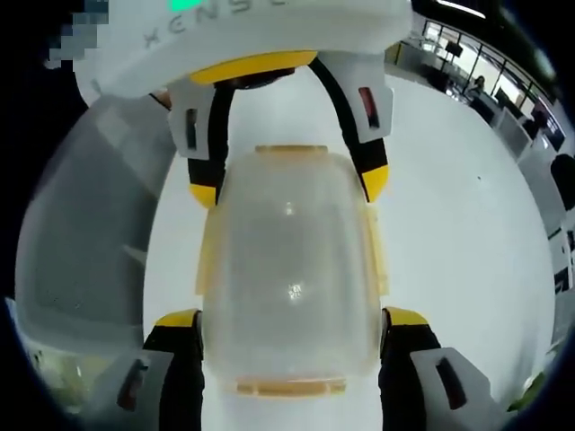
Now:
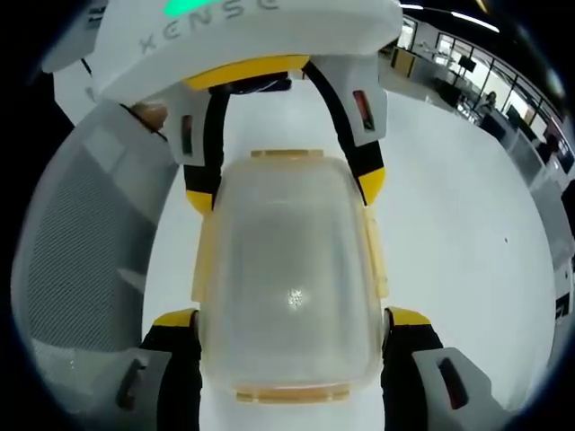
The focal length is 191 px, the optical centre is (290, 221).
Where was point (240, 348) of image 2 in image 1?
[236, 206]
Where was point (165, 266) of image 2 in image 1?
[176, 185]
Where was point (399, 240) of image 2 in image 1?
hidden
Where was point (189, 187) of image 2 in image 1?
moved
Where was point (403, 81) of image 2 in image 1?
[391, 67]
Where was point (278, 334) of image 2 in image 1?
[266, 193]
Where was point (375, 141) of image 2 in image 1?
on the gripper
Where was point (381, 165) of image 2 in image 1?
on the gripper
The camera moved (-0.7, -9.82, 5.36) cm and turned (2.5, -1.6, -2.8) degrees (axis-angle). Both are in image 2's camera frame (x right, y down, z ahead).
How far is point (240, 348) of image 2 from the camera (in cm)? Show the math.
Same point in image 1: (236, 206)
Lens distortion: too large to triangulate
Estimated depth ≈ 10.9 cm
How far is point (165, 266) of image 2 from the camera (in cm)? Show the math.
Same point in image 1: (176, 185)
Lens distortion: too large to triangulate
Estimated depth ≈ 18.0 cm
